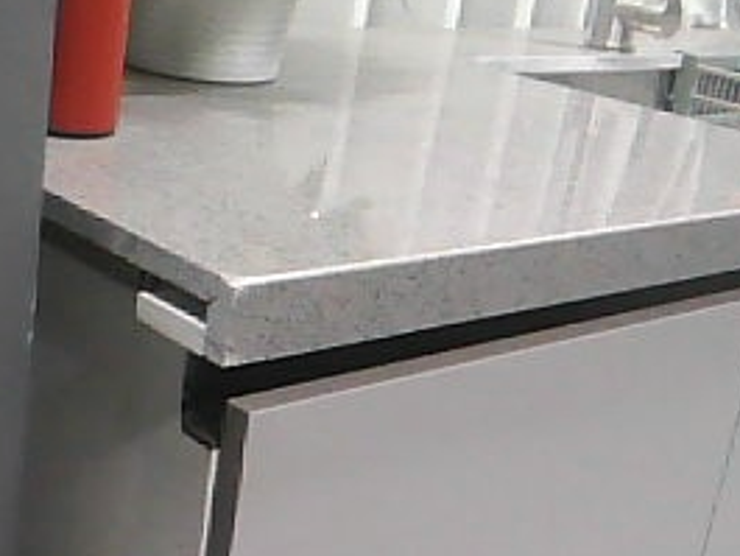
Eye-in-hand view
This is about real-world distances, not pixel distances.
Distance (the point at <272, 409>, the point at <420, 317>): 10.1 cm
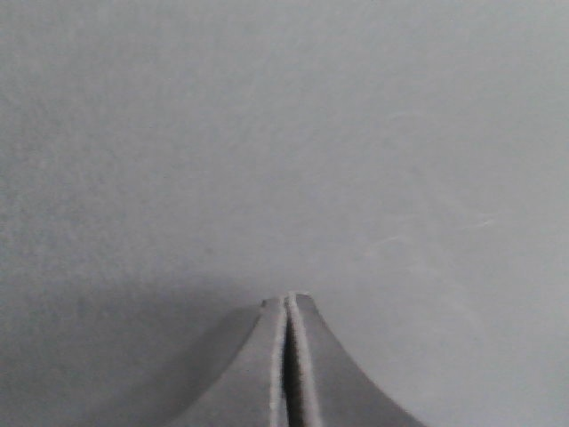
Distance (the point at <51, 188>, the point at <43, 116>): 1.6 cm
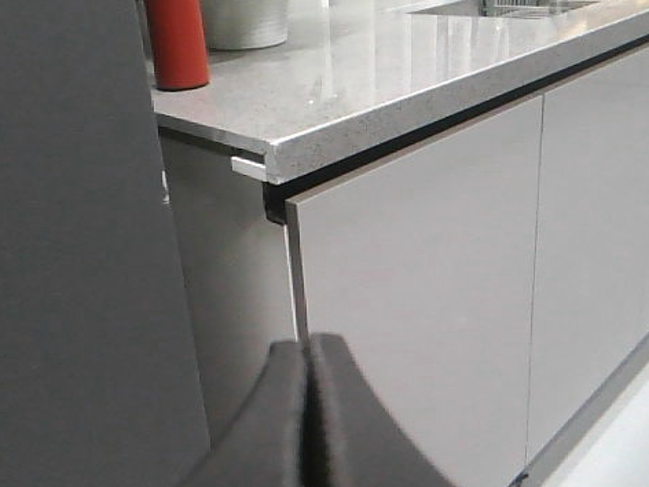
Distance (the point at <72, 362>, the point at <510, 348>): 76.6 cm
